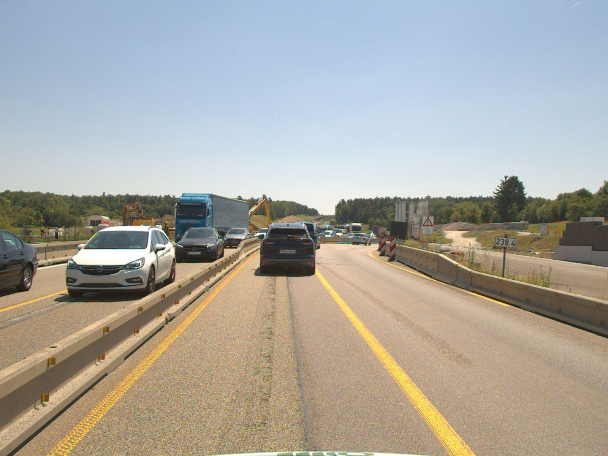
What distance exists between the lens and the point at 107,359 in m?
6.35

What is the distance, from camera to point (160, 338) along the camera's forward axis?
27.2ft

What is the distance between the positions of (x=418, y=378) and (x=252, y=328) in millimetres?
3451

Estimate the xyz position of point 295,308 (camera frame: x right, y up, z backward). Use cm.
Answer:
(-15, -141, -1133)

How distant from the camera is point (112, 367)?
621 centimetres

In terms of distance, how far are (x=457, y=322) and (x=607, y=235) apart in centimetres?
7312

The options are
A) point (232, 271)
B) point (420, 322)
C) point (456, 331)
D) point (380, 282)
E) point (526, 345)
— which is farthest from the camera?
point (232, 271)

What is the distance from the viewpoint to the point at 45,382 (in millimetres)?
4724

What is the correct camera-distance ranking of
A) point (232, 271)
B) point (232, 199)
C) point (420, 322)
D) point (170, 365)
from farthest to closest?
point (232, 199) > point (232, 271) > point (420, 322) > point (170, 365)

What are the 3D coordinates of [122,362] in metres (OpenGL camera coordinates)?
(-1.99, -1.40, -6.71)

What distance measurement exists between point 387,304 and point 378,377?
6248mm

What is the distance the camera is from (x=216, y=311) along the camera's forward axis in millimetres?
10946

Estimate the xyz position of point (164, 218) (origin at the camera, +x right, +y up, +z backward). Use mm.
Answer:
(-11774, 780, -51652)

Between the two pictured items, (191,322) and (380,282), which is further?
(380,282)

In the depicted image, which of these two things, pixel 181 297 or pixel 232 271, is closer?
pixel 181 297

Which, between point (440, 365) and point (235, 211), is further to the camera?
point (235, 211)

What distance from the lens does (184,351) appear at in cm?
748

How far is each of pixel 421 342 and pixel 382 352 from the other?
90cm

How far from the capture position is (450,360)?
23.6ft

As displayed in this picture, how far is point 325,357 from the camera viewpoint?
7234 millimetres

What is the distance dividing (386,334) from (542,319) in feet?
12.7

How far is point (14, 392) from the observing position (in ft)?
13.4

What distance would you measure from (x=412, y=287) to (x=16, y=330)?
10344 millimetres
